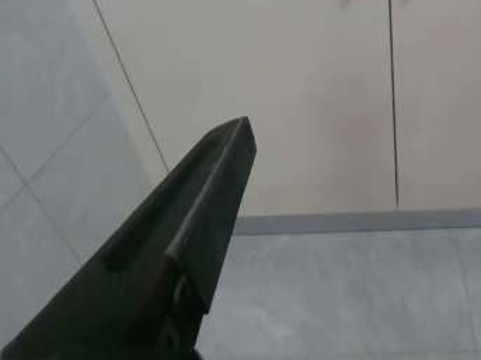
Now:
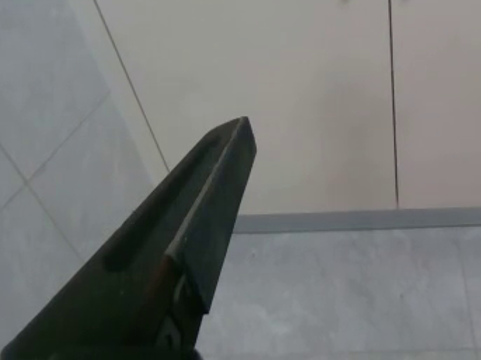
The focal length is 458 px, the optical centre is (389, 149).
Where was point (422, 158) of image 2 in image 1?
[423, 160]
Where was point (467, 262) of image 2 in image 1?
[468, 264]
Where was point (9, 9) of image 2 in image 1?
[9, 10]
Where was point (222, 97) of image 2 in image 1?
[222, 98]
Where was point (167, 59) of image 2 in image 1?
[167, 60]
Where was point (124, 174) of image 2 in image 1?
[124, 175]
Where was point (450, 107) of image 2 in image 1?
[451, 108]
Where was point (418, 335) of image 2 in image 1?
[418, 337]
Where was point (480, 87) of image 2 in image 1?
[480, 88]
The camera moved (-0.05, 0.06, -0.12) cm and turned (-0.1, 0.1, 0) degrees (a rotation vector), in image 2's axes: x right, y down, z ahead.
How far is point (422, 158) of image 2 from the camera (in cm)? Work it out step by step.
Same point in image 1: (423, 160)
Lens distortion: small
With the camera's turn undone = (423, 160) rotated by (0.1, -0.1, 0) degrees = (422, 159)
Shift in y = 159 - 158 = 1 px, too small to triangulate
Estimated depth ~ 82.7 cm
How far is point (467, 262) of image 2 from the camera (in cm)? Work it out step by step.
Same point in image 1: (468, 264)
Lens distortion: small
With the camera's turn undone = (468, 264) rotated by (0.1, -0.1, 0) degrees = (467, 263)
Shift in y = 263 - 262 = 1 px, too small to triangulate
Estimated depth ~ 94.8 cm
